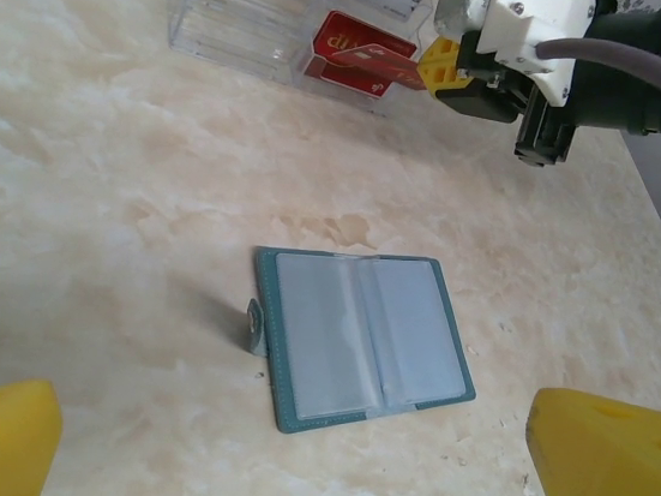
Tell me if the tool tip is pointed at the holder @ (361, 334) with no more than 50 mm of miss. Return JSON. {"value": false}
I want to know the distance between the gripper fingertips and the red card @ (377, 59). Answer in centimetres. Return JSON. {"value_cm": 32.4}
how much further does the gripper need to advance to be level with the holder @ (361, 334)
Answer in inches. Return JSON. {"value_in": 6.5}
